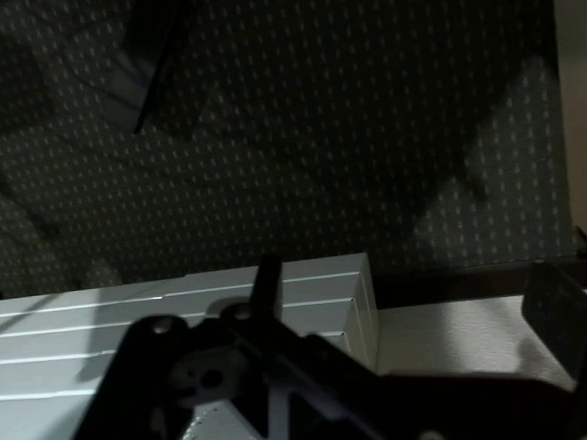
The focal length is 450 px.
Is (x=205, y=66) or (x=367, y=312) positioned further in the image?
(x=205, y=66)

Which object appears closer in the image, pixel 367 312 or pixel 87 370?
pixel 87 370

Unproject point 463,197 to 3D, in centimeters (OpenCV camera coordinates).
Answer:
(29.7, -4.0, 76.4)

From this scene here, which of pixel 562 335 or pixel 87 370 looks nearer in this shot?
pixel 562 335

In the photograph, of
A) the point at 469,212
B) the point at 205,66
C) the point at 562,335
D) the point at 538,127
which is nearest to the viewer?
the point at 562,335

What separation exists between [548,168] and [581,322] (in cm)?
68.6

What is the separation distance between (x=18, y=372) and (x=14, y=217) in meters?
0.599

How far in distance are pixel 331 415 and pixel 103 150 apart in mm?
968

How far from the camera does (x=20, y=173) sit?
1022 mm

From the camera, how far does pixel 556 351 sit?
0.135 m

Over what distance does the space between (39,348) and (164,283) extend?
0.629ft

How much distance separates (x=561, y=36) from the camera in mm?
563

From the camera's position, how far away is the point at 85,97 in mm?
919

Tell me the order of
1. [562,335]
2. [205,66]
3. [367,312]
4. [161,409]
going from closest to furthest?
[161,409], [562,335], [367,312], [205,66]

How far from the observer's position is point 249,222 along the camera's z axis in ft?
2.966

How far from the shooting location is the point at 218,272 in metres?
0.745

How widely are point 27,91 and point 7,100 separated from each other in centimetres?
5.7

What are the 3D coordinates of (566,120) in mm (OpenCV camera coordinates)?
(375, -137, 592)

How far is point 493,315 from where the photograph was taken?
2.165 ft

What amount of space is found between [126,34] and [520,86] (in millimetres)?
657

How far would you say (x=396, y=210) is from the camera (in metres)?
0.806

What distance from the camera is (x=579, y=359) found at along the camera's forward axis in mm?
122

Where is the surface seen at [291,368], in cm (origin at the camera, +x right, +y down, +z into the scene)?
(0.0, 3.0, 8.9)
